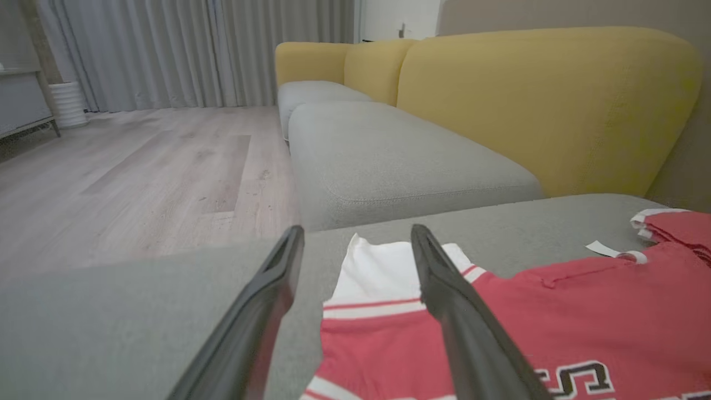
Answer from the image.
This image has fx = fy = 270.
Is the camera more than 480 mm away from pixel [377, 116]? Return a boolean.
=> True
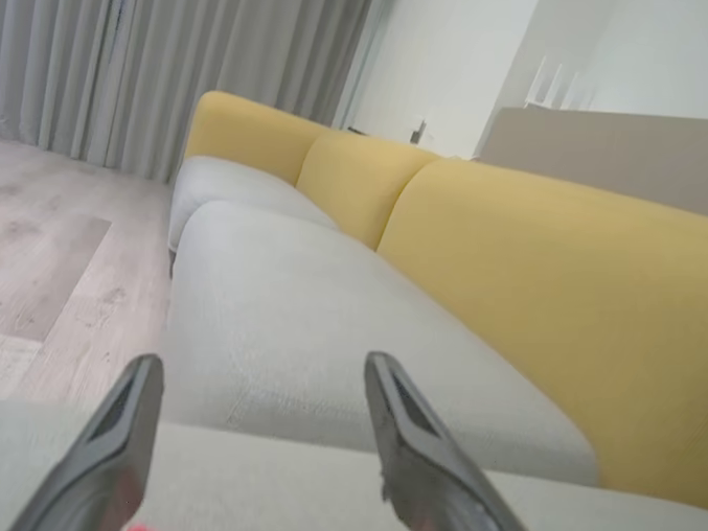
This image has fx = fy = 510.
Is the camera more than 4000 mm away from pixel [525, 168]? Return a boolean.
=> False
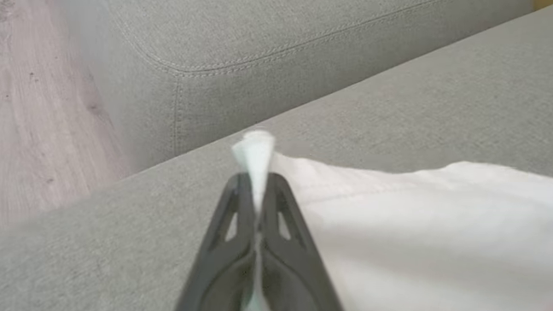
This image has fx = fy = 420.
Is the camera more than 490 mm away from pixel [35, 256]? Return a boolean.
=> False
